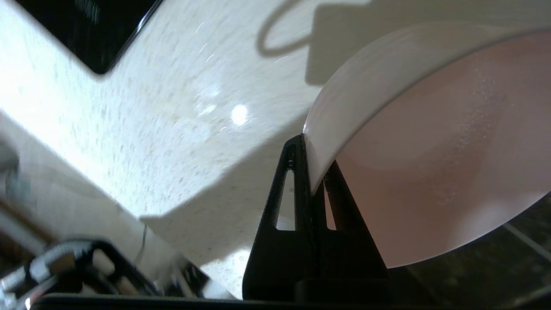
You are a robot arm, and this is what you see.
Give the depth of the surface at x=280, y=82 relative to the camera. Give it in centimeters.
approx. 23.8cm
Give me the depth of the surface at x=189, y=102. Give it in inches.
approx. 9.8in
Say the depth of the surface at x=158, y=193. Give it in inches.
approx. 11.2in
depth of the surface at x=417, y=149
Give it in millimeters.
approx. 174mm
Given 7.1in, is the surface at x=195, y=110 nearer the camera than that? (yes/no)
no
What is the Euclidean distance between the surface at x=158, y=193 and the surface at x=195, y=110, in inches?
approx. 3.9in
